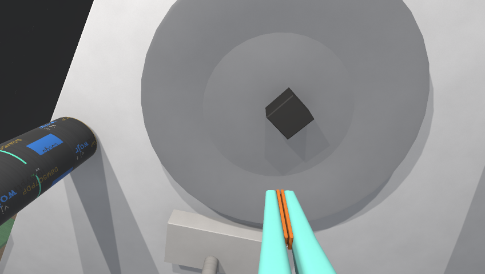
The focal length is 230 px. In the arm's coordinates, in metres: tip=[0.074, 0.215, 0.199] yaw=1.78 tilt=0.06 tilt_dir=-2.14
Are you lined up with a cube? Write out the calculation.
Cube: at (288, 113)
Spot straight below the gripper: (268, 112)
Gap right in the image ≈ 0.016 m
Gap up in the image ≈ 0.009 m
Image right, in the arm's axes = (cos(yaw), sin(yaw)) = (cos(1.78), sin(1.78)) = (-0.208, 0.978)
Image up, in the arm's axes = (-sin(yaw), cos(yaw)) = (-0.978, -0.208)
Move = gap right × image right + gap up × image up = 0.016 × (-0.208, 0.978) + 0.009 × (-0.978, -0.208) = (-0.012, 0.014) m
New position = tip + move = (0.074, 0.215) + (-0.012, 0.014) = (0.062, 0.229) m
Distance to move = √((-0.012)² + 0.014²) = 0.018 m
Lined up (within 0.02 m)? 0.018 < 0.02, so yes
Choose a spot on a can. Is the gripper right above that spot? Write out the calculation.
Can: at (41, 161)
Spot straight below the gripper: (268, 112)
Gap right in the image ≈ -0.193 m
Gap up in the image ≈ -0.029 m
Image right, in the arm's axes = (cos(yaw), sin(yaw)) = (cos(1.78), sin(1.78)) = (-0.208, 0.978)
Image up, in the arm's axes = (-sin(yaw), cos(yaw)) = (-0.978, -0.208)
Move = gap right × image right + gap up × image up = -0.193 × (-0.208, 0.978) + (-0.029) × (-0.978, -0.208) = (0.069, -0.183) m
New position = tip + move = (0.074, 0.215) + (0.069, -0.183) = (0.143, 0.032) m
Distance to move = √(0.069² + (-0.183)²) = 0.196 m
Lined up (within 0.02 m)? 0.196 ≥ 0.02, so no
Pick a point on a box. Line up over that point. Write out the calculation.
Box: at (214, 241)
Spot straight below the gripper: (268, 112)
Gap right in the image ≈ -0.059 m
Gap up in the image ≈ -0.165 m
Image right, in the arm's axes = (cos(yaw), sin(yaw)) = (cos(1.78), sin(1.78)) = (-0.208, 0.978)
Image up, in the arm's axes = (-sin(yaw), cos(yaw)) = (-0.978, -0.208)
Move = gap right × image right + gap up × image up = -0.059 × (-0.208, 0.978) + (-0.165) × (-0.978, -0.208) = (0.174, -0.023) m
New position = tip + move = (0.074, 0.215) + (0.174, -0.023) = (0.248, 0.192) m
Distance to move = √(0.174² + (-0.023)²) = 0.176 m
Lined up before moving (within 0.02 m)? 0.176 ≥ 0.02, so no
